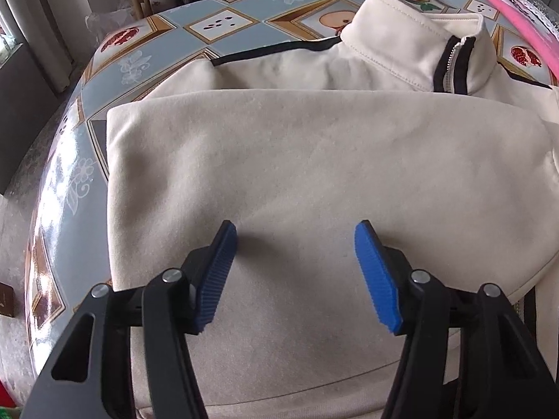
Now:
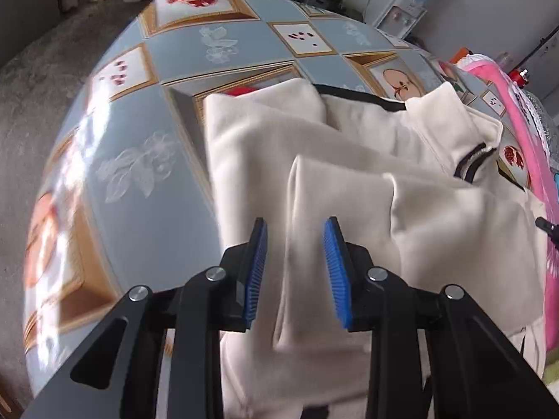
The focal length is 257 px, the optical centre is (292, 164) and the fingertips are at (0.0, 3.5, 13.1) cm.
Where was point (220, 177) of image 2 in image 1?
[110, 181]
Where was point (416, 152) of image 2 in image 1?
[366, 80]
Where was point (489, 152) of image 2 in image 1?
[466, 44]
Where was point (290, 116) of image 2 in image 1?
[167, 99]
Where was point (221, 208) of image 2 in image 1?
[109, 207]
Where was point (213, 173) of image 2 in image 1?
[108, 179]
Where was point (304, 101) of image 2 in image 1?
[193, 79]
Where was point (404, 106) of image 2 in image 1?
[339, 38]
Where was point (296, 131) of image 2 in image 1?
[174, 110]
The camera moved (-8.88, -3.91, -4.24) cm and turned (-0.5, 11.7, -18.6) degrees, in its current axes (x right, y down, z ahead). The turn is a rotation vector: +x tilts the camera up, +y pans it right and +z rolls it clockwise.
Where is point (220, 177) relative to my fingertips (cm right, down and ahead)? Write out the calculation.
In image 1: (110, 181)
Lens distortion: too large to triangulate
Depth by eye ≈ 14.2 cm
Right of the camera = (x - centre x) * depth / focal length = (220 - 292) * 14.2 / 257 = -4.0 cm
Down from the camera = (y - centre y) * depth / focal length = (177 - 164) * 14.2 / 257 = 0.7 cm
From the fingertips = (right, down, depth) - fingertips = (-4.0, 0.7, 14.2) - (0.0, 3.5, 13.1) = (-4.0, -2.8, 1.1) cm
Would closing now pinch that exact spot? no
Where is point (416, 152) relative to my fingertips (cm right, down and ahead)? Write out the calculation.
In image 1: (366, 80)
Lens distortion: too large to triangulate
Depth by eye ≈ 23.6 cm
Right of the camera ≈ 12.5 cm
Down from the camera ≈ -1.2 cm
From the fingertips = (right, down, depth) - fingertips = (12.5, -1.2, 23.6) - (0.0, 3.5, 13.1) = (12.5, -4.7, 10.5) cm
Would closing now pinch that exact spot? no
